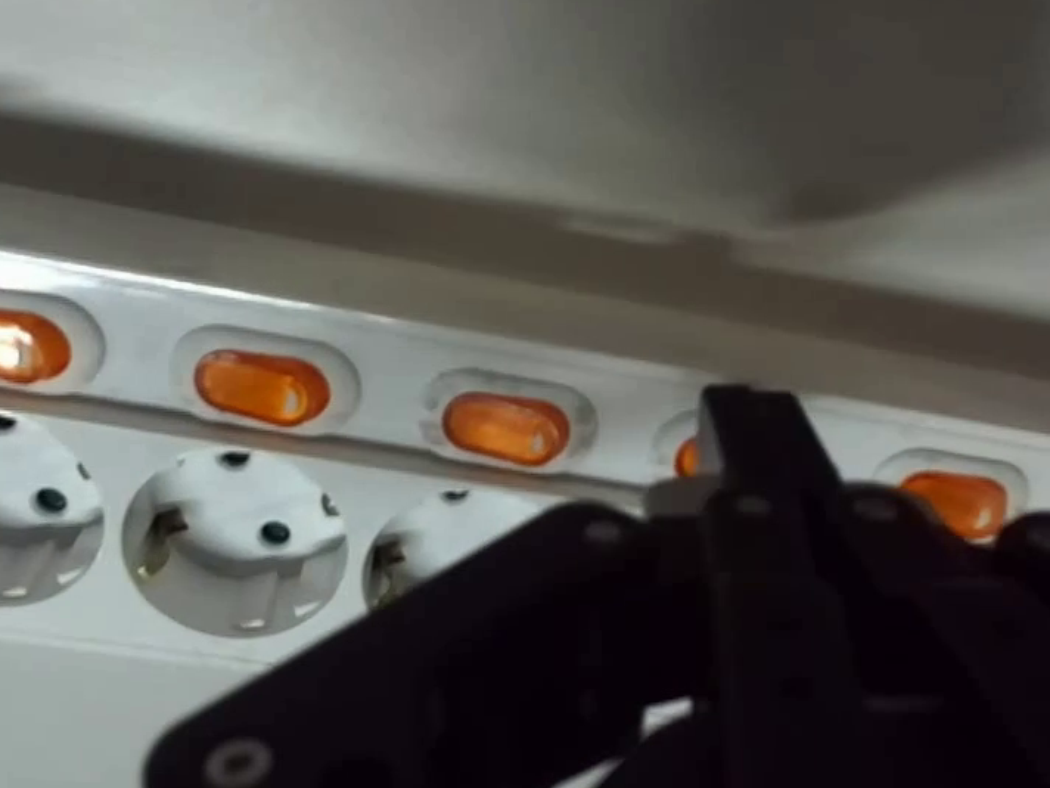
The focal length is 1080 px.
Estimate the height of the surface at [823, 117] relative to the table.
0.0 centimetres

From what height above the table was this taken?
20.1 centimetres

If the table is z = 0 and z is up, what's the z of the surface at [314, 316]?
3.2 centimetres

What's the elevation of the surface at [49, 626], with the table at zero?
3.7 centimetres

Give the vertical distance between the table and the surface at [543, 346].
3.2 centimetres

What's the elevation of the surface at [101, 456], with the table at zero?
3.7 centimetres

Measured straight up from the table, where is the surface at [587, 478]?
3.2 centimetres

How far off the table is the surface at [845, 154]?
0.0 centimetres

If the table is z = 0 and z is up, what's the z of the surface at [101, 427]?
3.7 centimetres

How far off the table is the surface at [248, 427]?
3.3 centimetres

